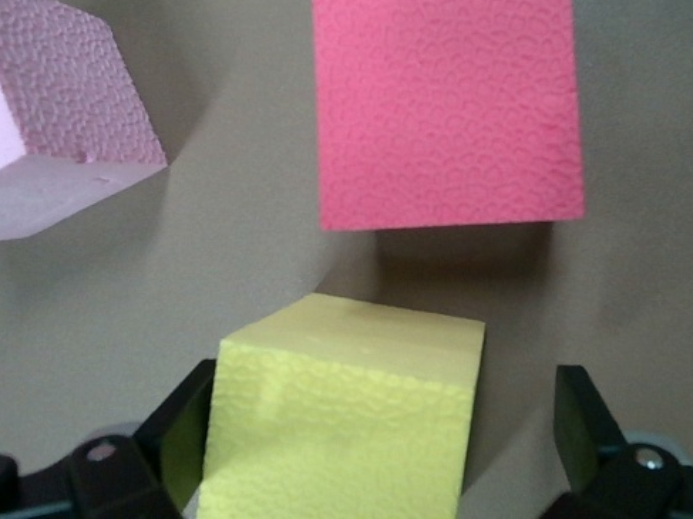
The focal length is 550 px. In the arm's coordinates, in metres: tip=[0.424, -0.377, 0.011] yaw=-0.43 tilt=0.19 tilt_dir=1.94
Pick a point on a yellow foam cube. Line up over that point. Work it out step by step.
Yellow foam cube: at (343, 397)
Spot straight below the gripper: (393, 392)
Offset right in the image ≈ -0.002 m
Offset up in the image ≈ 0.013 m
Image right, in the arm's axes = (cos(yaw), sin(yaw)) = (cos(-0.43), sin(-0.43)) = (0.909, -0.417)
Image up, in the arm's axes = (-sin(yaw), cos(yaw)) = (0.417, 0.909)
Move = offset right × image right + offset up × image up = -0.002 × (0.909, -0.417) + 0.013 × (0.417, 0.909) = (0.004, 0.013) m
New position = tip + move = (0.424, -0.377) + (0.004, 0.013) = (0.428, -0.364) m
Length of the move = √(0.004² + 0.013²) = 0.014 m
Lined up already (within 0.02 m)? 0.014 < 0.02, so yes
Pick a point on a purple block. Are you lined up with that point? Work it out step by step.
Purple block: at (61, 135)
Spot straight below the gripper: (393, 392)
Offset right in the image ≈ -0.086 m
Offset up in the image ≈ 0.077 m
Image right, in the arm's axes = (cos(yaw), sin(yaw)) = (cos(-0.43), sin(-0.43)) = (0.909, -0.417)
Image up, in the arm's axes = (-sin(yaw), cos(yaw)) = (0.417, 0.909)
Move = offset right × image right + offset up × image up = -0.086 × (0.909, -0.417) + 0.077 × (0.417, 0.909) = (-0.046, 0.106) m
New position = tip + move = (0.424, -0.377) + (-0.046, 0.106) = (0.378, -0.271) m
Length of the move = √((-0.046)² + 0.106²) = 0.116 m
Lined up (within 0.02 m)? 0.116 ≥ 0.02, so no
